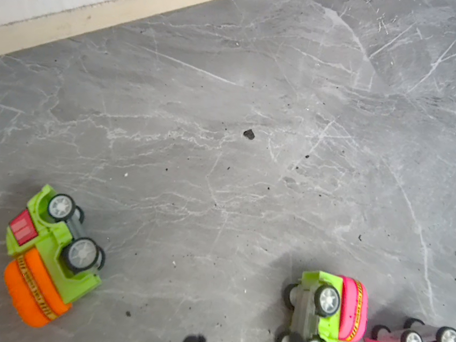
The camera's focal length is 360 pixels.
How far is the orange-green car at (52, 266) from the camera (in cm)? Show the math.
Physical size ≈ 4.3 cm
Edge pixels: (23, 210), (72, 303)
Size in pixels = √((72 − 23)² + (303 − 210)²) = 105 px
Depth = focal length × physical size ÷ size in pixels = 360 × 4.3 ÷ 105 = 14.7 cm
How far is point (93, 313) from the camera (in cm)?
17.3
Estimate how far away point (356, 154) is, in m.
0.248
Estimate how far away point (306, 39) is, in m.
0.273
